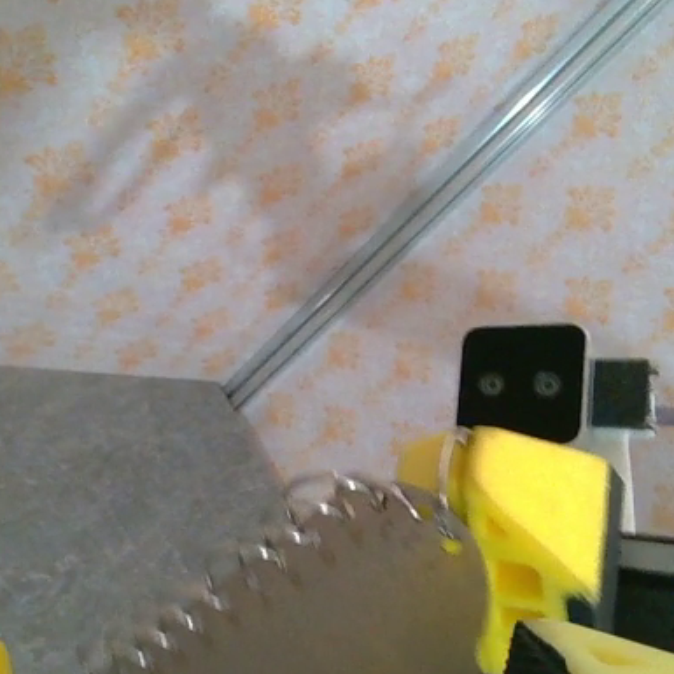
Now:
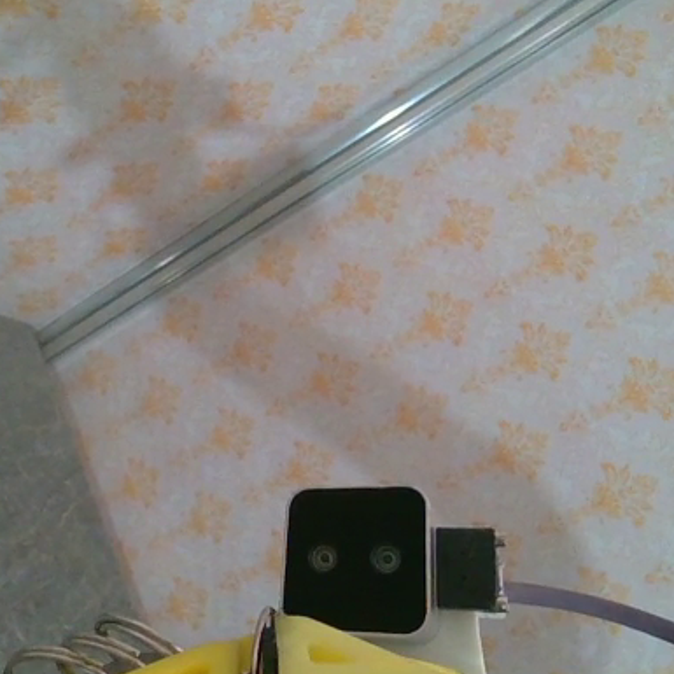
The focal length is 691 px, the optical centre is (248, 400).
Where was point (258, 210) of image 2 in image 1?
[392, 242]
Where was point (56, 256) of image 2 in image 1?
[229, 322]
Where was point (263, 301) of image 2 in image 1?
[413, 320]
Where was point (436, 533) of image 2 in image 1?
moved
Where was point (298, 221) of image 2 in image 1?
[430, 242]
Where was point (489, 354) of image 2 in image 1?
[638, 326]
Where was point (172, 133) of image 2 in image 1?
[305, 202]
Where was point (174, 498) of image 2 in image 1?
hidden
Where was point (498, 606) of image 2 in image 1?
moved
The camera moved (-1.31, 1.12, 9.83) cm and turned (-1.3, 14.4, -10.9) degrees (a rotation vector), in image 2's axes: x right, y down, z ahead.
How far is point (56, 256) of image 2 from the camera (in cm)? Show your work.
Same point in image 1: (229, 322)
Lens distortion: small
With the camera's turn undone = (229, 322) rotated by (1.3, -14.4, 10.9) degrees = (69, 284)
Parallax in y = 284 - 256 = 28 px
Pixels from centre = 284 - 400 = -116 px
Depth = (focal length × move down - pixels from centre × move ahead) / parallax = (691 × 1.12 - (-116) × 9.83) / 28 = (773.92 - (-1140.28)) / 28 = 1914.2 / 28 = 68.4 cm
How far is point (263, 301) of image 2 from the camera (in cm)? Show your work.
Same point in image 1: (413, 320)
Lens distortion: small
With the camera's turn undone = (413, 320) rotated by (1.3, -14.4, 10.9) degrees = (251, 322)
Parallax in y = 322 - 301 = 21 px
Pixels from centre = 322 - 400 = -78 px
Depth = (focal length × move down - pixels from centre × move ahead) / parallax = (691 × 1.12 - (-78) × 9.83) / 21 = (773.92 - (-766.74)) / 21 = 1540.66 / 21 = 73.4 cm
